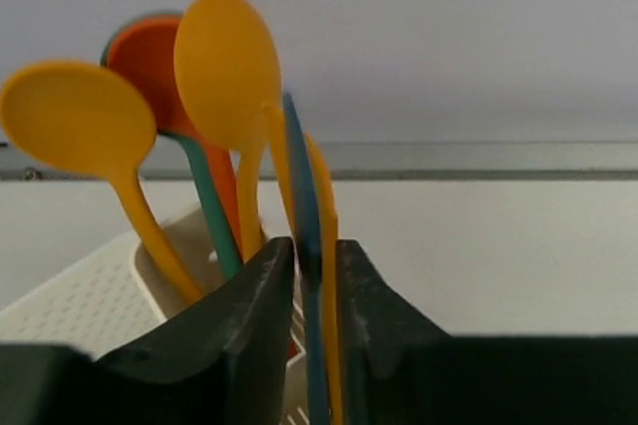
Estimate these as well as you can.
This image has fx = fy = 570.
Looking at this frame, how far are the fingertips from the teal handle at pixel (x=212, y=209)? (in m)
About 0.050 m from the teal handle at pixel (x=212, y=209).

How far left or right of the fingertips is the white containers at pixel (x=80, y=295)? (in m)
For the white containers at pixel (x=80, y=295): 0.105 m to the left.

How far off is the white containers at pixel (x=80, y=295) from whoever took this picture? (in m)
Its depth is about 0.244 m.

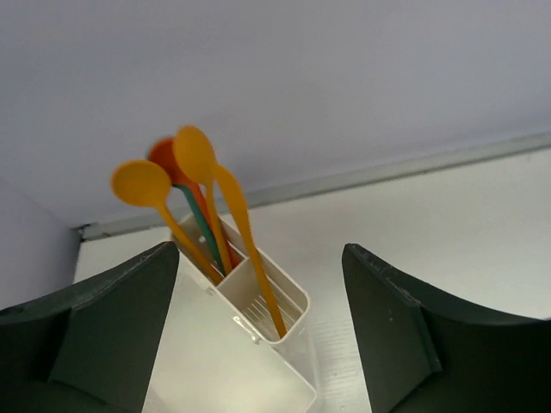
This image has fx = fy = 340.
Looking at this frame, how far are the fingertips from the containers at pixel (x=242, y=379)? (in m)
About 0.245 m from the containers at pixel (x=242, y=379).

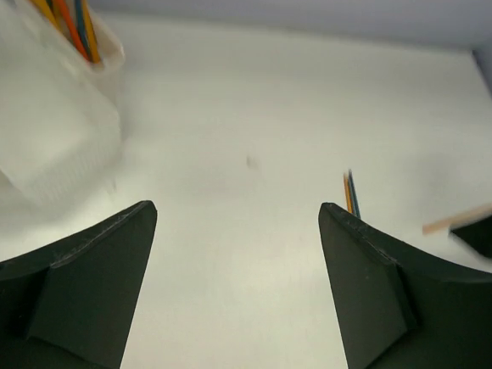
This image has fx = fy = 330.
Looking at this frame, how far are the fingertips from the containers at pixel (x=49, y=131)? (in m)
About 0.376 m from the containers at pixel (x=49, y=131).

